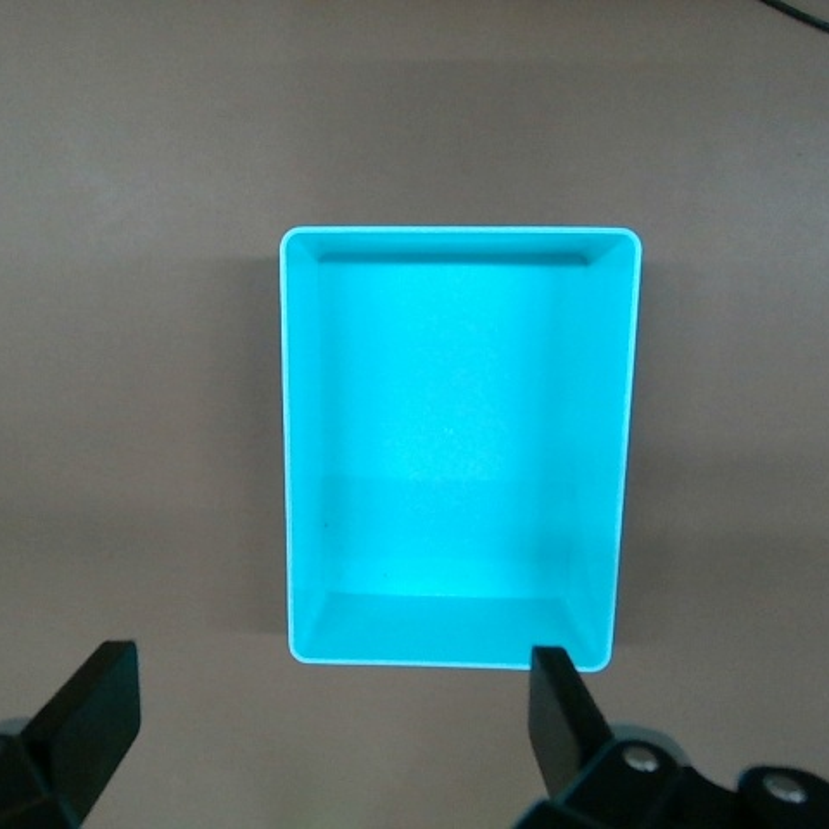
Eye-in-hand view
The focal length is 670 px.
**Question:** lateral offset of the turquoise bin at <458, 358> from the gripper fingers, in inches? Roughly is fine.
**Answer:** 3 in to the right

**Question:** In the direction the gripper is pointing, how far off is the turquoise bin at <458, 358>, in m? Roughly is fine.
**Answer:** 0.40 m

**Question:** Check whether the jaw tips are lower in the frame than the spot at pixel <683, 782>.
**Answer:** no

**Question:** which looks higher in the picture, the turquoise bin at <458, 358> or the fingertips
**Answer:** the turquoise bin at <458, 358>

